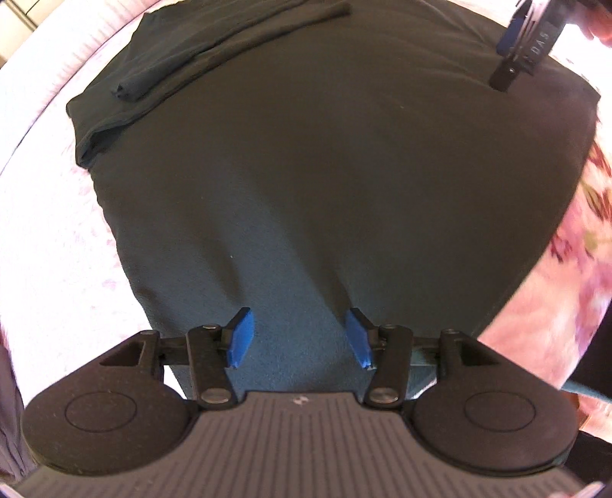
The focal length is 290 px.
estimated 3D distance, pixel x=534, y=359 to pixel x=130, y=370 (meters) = 0.246
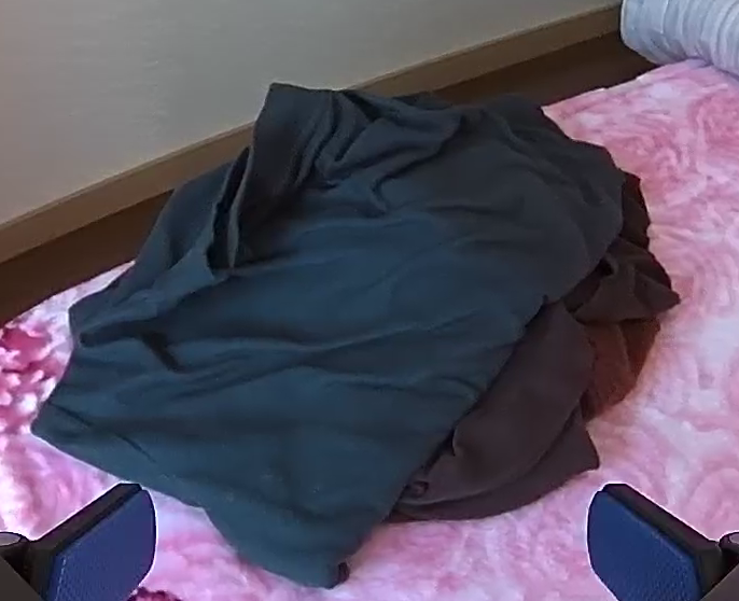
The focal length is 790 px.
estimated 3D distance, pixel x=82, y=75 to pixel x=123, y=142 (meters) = 0.167
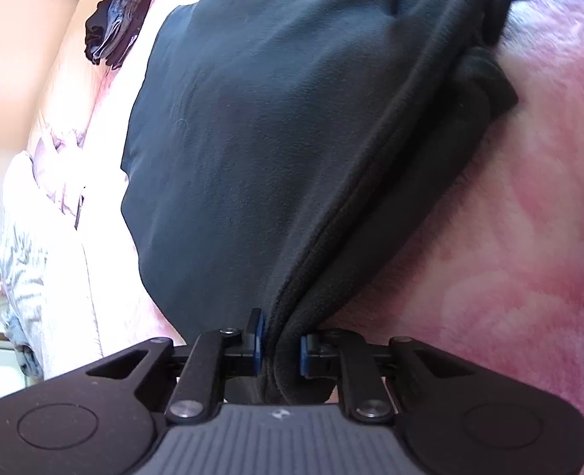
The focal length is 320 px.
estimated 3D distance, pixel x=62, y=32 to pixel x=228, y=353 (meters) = 1.401
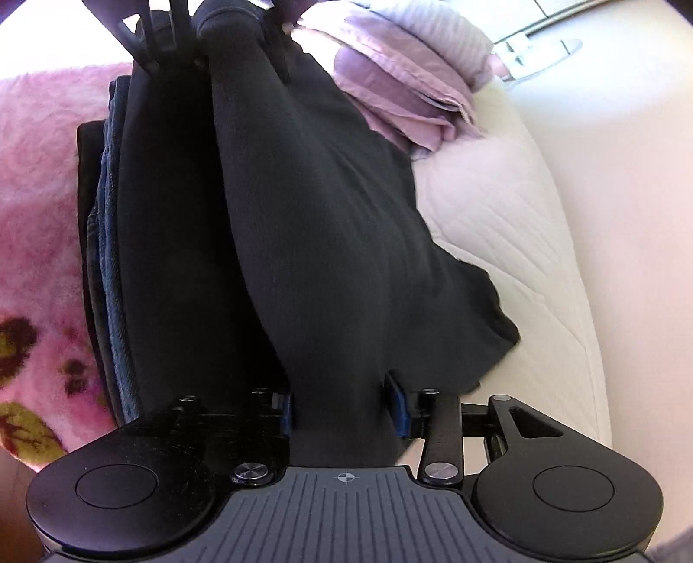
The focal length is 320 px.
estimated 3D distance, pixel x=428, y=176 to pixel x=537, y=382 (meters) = 0.411
